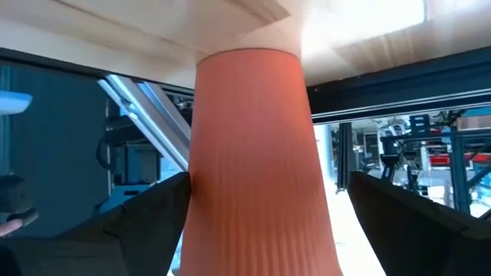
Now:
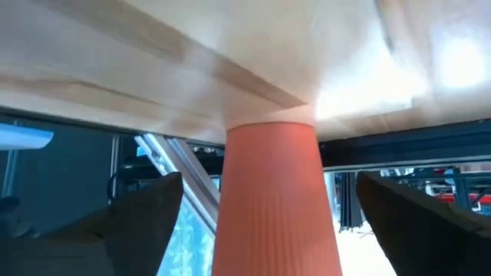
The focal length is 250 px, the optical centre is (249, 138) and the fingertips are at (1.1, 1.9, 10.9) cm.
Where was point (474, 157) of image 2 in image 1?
[476, 91]
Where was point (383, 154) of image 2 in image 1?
[384, 94]
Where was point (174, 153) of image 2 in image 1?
[147, 100]
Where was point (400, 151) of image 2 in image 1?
[403, 89]
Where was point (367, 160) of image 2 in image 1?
[365, 102]
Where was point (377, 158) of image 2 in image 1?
[376, 99]
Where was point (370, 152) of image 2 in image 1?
[368, 93]
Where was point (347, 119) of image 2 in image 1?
[343, 48]
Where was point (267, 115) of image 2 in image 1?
[242, 36]
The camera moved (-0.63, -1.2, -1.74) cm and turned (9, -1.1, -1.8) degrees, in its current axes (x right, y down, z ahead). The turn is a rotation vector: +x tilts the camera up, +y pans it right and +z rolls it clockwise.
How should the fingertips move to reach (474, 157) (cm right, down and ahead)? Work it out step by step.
In image 1: (476, 91)
Lens distortion: small
Corrected for the turn = (476, 91) rotated by (-9, 1.1, 1.8) degrees = (482, 138)
Parallax in y = 138 − 157 = -19 px
Pixels from centre = 138 − 138 = 0 px
Depth = (focal length × move down − pixels from centre × move ahead) ÷ parallax = (250 × (-1.2) − 0 × (-1.74)) ÷ (-19) = (-300 − 0) ÷ (-19) = -300 ÷ (-19) = 15.8 cm
Right of the camera ≈ 14.4 cm
Down from the camera ≈ 1.2 cm
Offset = (right, down, depth) − fingertips = (14.4, 1.2, 15.8) − (1.1, 1.9, 10.9) = (13.3, -0.7, 4.9) cm
Would the fingertips close on that exact spot? no
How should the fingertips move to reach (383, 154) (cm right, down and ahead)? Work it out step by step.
In image 1: (384, 94)
Lens distortion: small
Corrected for the turn = (384, 94) rotated by (-9, 1.1, 1.8) degrees = (389, 138)
Parallax in y = 138 − 154 = -16 px
Pixels from centre = 138 − 138 = 0 px
Depth = (focal length × move down − pixels from centre × move ahead) ÷ parallax = (250 × (-1.2) − 0 × (-1.74)) ÷ (-16) = (-300 − 0) ÷ (-16) = -300 ÷ (-16) = 18.8 cm
Right of the camera = (x − centre x) × depth ÷ focal length = (383 − 249) × 18.8 ÷ 250 = 10.1 cm
Down from the camera = (y − centre y) × depth ÷ focal length = (154 − 138) × 18.8 ÷ 250 = 1.2 cm
Offset = (right, down, depth) − fingertips = (10.1, 1.2, 18.8) − (1.1, 1.9, 10.9) = (9.0, -0.7, 7.9) cm
Would the fingertips close on that exact spot? no
